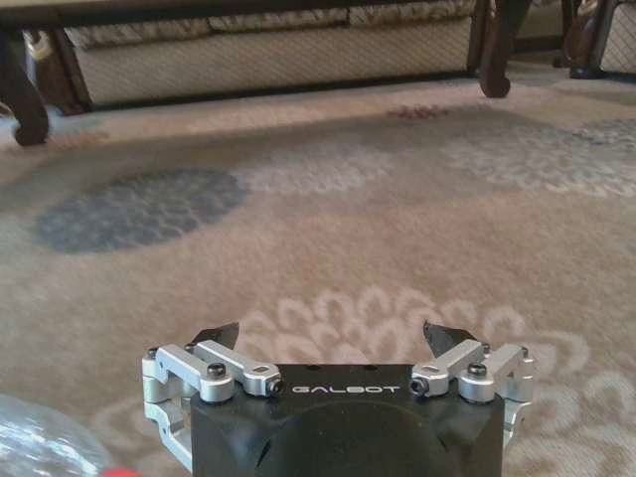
Tell me how far into the scene pixel column 247, row 247 sits, measured from the camera. In inches, please. No need to be exact. Spell it out.
Answer:
twenty-one inches
camera to the bottle distance pls
In inches, please. No need to be exact. Spell it out. Write "null" for anything that's not in the picture.
Answer:
nine inches
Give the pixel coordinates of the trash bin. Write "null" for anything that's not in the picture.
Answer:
null
